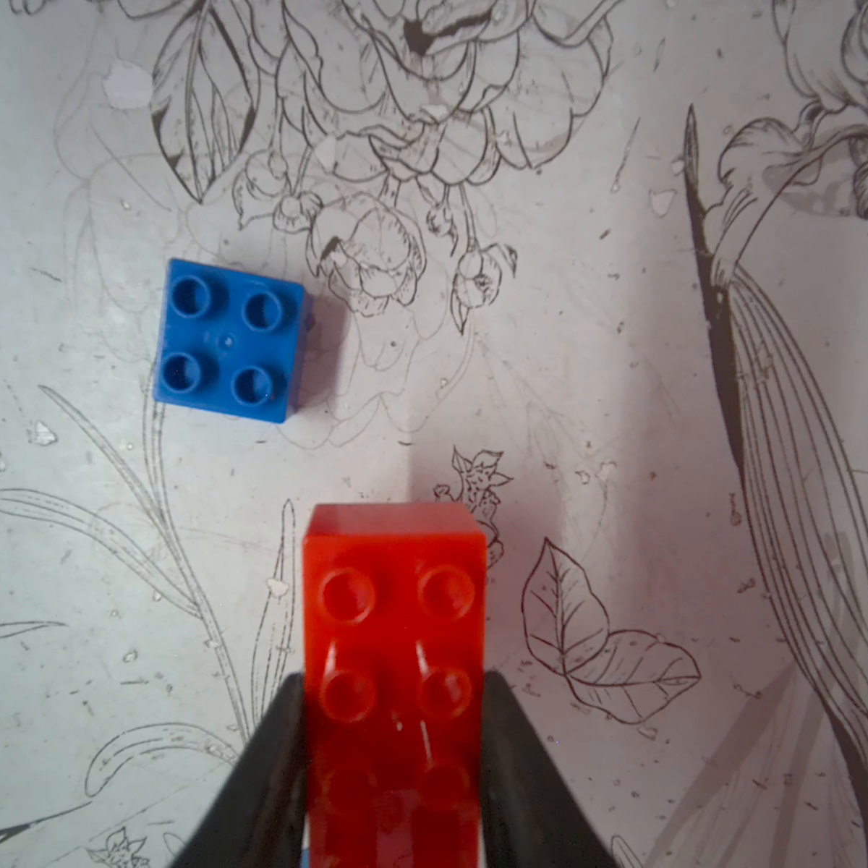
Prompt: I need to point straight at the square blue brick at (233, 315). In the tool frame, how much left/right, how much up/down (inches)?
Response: Left by 1.5 inches, up by 2.3 inches.

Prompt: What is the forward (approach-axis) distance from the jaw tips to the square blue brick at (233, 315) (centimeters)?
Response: Roughly 5.0 centimeters.

